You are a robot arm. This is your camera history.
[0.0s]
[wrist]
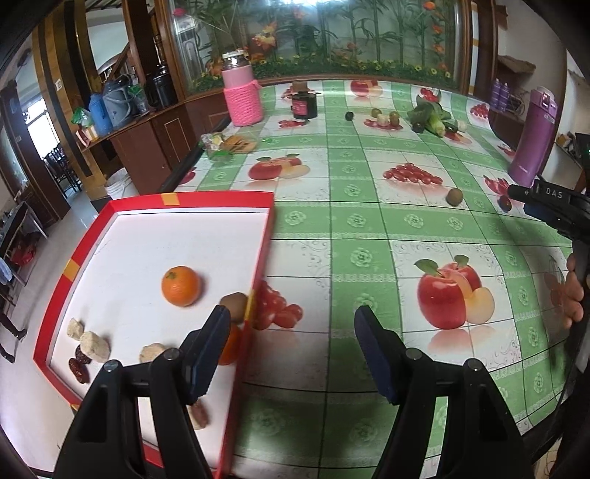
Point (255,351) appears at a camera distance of 16.0 centimeters.
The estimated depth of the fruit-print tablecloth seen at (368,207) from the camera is 24.9 centimeters.
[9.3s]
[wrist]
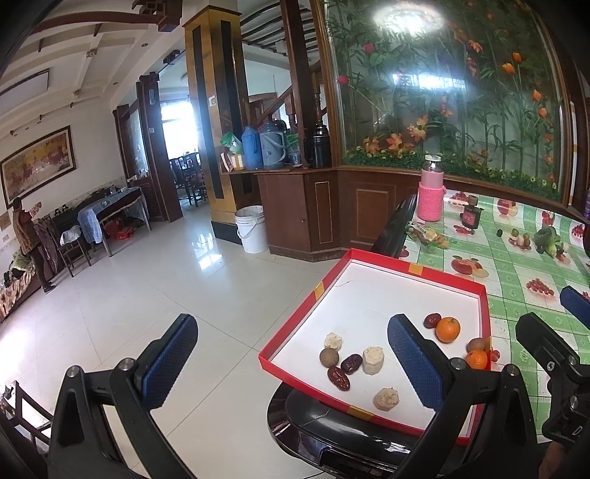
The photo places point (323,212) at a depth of 165.2 centimeters.
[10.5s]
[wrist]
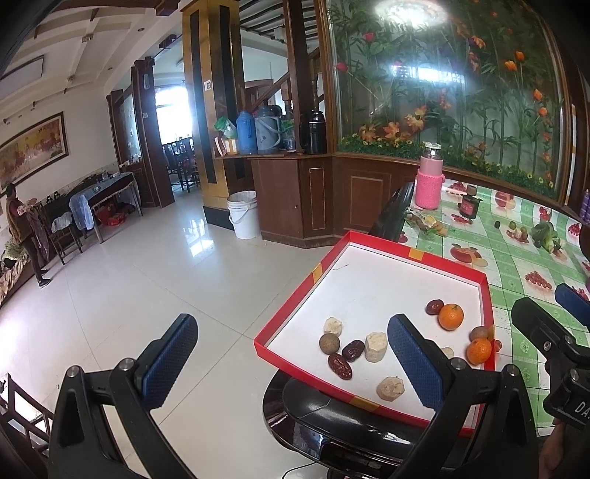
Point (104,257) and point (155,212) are 120.3 centimeters apart.
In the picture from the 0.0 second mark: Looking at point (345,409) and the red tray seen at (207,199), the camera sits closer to point (345,409).
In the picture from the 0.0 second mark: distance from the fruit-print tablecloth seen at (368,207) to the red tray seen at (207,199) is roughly 18.8 centimeters
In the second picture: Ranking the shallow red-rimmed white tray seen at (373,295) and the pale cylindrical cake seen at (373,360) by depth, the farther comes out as the shallow red-rimmed white tray.
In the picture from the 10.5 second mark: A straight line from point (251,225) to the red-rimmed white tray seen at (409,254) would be 174.3 centimeters long.
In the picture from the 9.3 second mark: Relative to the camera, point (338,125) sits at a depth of 138.5 centimeters.
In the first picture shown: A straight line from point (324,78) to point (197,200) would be 117.7 centimeters long.
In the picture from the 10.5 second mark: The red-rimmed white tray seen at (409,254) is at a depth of 34.4 centimeters.
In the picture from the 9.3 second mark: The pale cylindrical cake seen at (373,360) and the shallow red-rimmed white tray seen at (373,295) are 13.6 centimeters apart.
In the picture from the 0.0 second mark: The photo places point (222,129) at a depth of 47.2 centimeters.
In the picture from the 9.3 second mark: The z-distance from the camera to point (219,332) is 125.8 centimeters.
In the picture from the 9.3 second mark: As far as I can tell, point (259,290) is 158.9 centimeters from the camera.
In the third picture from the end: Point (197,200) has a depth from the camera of 24.9 centimeters.
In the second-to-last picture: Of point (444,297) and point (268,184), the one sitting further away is point (268,184).
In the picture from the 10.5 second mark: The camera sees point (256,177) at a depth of 169.1 centimeters.
